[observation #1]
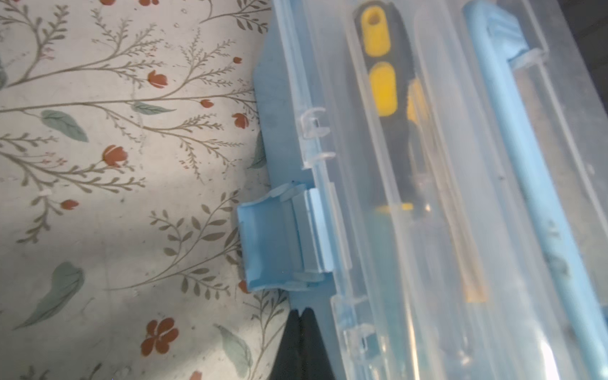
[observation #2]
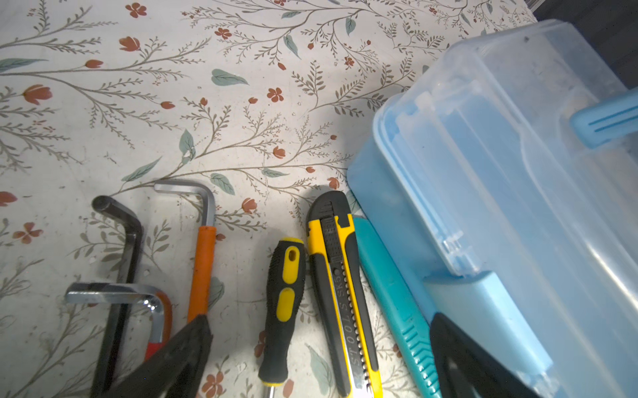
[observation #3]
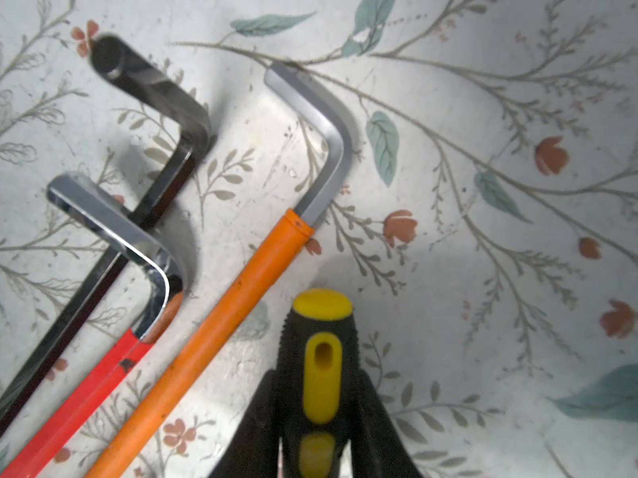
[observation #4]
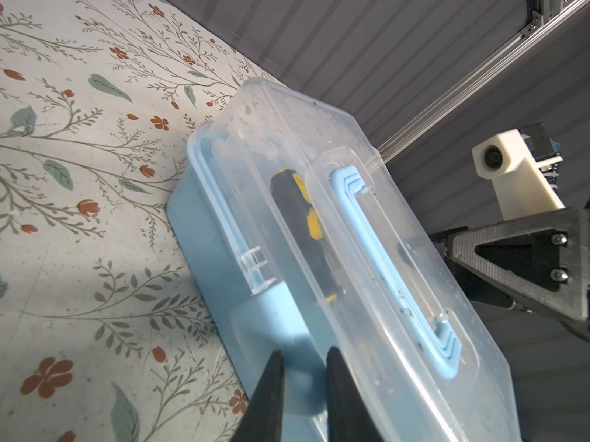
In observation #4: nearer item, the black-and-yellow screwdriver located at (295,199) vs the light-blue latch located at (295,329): The light-blue latch
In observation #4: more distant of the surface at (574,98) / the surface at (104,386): The surface at (574,98)
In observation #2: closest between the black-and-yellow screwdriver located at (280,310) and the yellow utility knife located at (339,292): The black-and-yellow screwdriver
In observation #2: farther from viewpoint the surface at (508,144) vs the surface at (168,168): The surface at (168,168)
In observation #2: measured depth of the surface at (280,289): 146 mm
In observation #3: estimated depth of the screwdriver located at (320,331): 75 mm
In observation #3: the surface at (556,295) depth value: 91 mm
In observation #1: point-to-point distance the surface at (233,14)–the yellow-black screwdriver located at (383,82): 163 mm
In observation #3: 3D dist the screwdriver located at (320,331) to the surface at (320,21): 94 mm
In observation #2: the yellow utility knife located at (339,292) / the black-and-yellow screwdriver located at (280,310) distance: 45 mm
